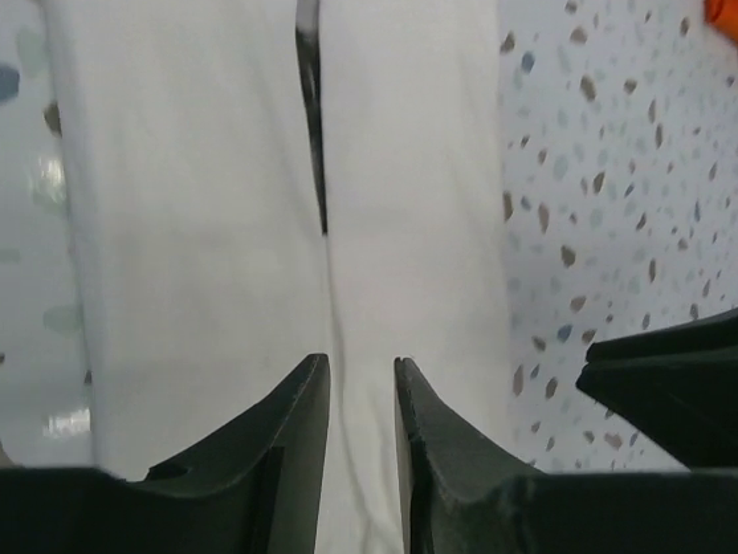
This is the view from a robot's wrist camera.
Q1. Say how much deeper the point at (223, 206) sits than the point at (592, 548).
Options: 0.109 m | 0.200 m
A1. 0.200 m

Q2. Is the point at (54, 322) nearer the camera than the point at (403, 104), or is it the reverse?
Options: the point at (403, 104) | the point at (54, 322)
A2. the point at (54, 322)

Q3. which is deeper the point at (566, 435) or the point at (370, 268)
Options: the point at (370, 268) | the point at (566, 435)
A3. the point at (566, 435)

Q4. If I'm looking through this camera, how far away is the point at (297, 526)?
Options: 0.038 m | 0.159 m | 0.099 m | 0.061 m
A4. 0.099 m

Q5. How far from the point at (223, 206) is the point at (403, 104)?
Options: 0.201 m | 0.118 m
A5. 0.118 m

